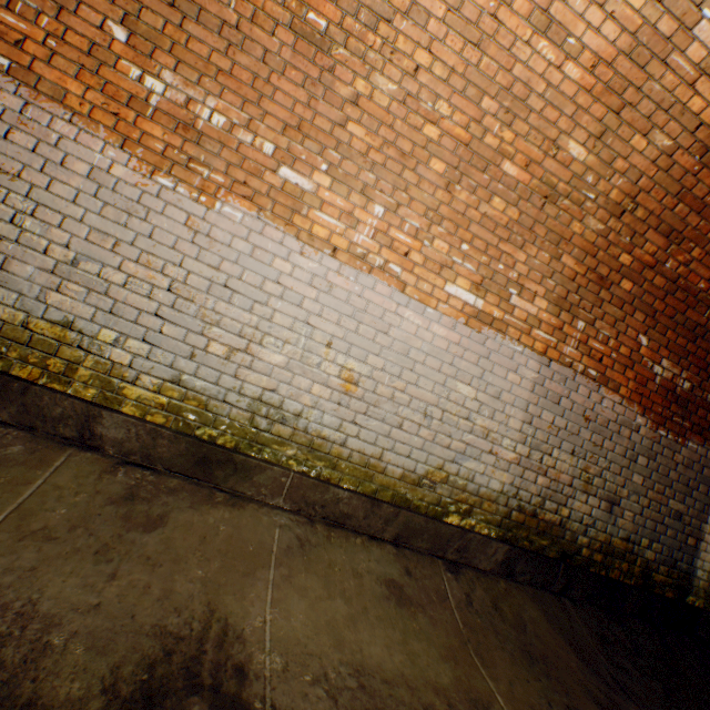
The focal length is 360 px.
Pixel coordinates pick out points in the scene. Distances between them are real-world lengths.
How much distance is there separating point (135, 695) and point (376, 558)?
1.51 m

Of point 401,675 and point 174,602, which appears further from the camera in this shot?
point 401,675

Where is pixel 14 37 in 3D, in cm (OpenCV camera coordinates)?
(-210, -196, 219)

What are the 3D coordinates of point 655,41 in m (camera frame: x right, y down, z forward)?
(2.14, -2.24, 2.53)

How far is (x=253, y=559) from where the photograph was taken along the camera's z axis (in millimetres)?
1955

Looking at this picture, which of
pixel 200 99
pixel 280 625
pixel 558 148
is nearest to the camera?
pixel 280 625

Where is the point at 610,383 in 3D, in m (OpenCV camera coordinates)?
(2.49, 0.28, 3.45)

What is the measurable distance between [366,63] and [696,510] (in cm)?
527

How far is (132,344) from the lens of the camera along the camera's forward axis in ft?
7.58

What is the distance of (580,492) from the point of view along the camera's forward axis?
10.8 feet

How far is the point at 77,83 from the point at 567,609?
16.9 ft

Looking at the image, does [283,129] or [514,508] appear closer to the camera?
[283,129]

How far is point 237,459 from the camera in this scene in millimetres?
2357

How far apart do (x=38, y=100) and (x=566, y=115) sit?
3725 mm

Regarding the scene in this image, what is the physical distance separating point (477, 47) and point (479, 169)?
0.81 meters

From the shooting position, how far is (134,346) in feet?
7.59

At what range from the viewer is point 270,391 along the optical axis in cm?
254

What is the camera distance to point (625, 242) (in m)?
3.29

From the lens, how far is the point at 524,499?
3.12 meters

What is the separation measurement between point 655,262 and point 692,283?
52 centimetres

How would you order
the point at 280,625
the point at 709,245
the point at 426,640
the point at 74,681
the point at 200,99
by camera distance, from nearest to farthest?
the point at 74,681 < the point at 280,625 < the point at 426,640 < the point at 200,99 < the point at 709,245

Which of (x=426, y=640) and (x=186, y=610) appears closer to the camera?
(x=186, y=610)

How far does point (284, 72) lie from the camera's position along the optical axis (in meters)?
2.56
